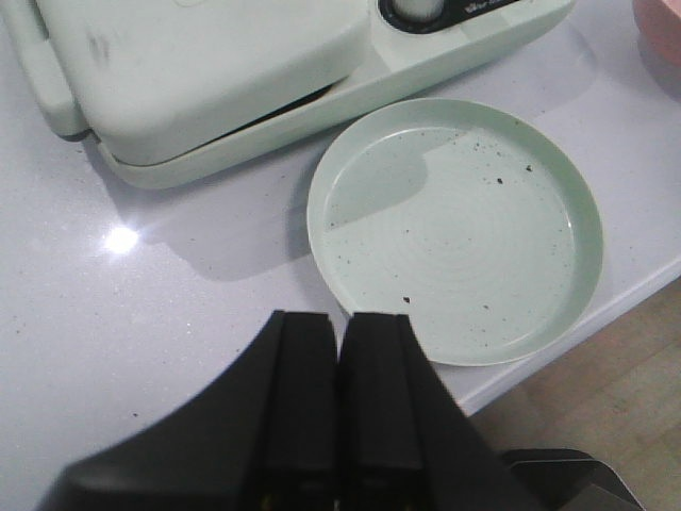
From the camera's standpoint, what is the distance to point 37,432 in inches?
11.17

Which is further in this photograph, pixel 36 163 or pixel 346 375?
pixel 36 163

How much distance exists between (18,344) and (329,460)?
296mm

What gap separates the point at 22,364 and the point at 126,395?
0.203 feet

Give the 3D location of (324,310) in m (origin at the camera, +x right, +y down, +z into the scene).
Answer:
(-0.011, 0.047, 0.322)

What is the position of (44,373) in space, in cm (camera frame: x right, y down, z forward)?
(-16.6, 7.8, 29.7)

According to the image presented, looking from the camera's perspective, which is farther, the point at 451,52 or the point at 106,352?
the point at 451,52

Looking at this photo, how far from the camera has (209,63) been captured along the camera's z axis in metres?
0.269

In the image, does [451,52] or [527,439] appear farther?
[527,439]

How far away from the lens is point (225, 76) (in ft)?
0.881

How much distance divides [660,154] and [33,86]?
40.9 cm

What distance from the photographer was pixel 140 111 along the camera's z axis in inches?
10.31

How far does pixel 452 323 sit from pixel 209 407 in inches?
10.19

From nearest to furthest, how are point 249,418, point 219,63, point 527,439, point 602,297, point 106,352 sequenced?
1. point 249,418
2. point 219,63
3. point 106,352
4. point 602,297
5. point 527,439

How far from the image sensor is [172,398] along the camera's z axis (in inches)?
11.62

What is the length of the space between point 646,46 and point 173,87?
38.2 centimetres

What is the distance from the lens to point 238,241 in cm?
33.8

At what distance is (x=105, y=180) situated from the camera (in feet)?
1.153

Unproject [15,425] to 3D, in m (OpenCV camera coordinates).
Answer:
(-0.175, 0.103, 0.284)

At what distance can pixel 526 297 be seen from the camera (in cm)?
32.9

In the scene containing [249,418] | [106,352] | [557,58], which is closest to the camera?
[249,418]

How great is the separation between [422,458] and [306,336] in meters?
0.037

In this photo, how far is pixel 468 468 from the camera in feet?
0.229
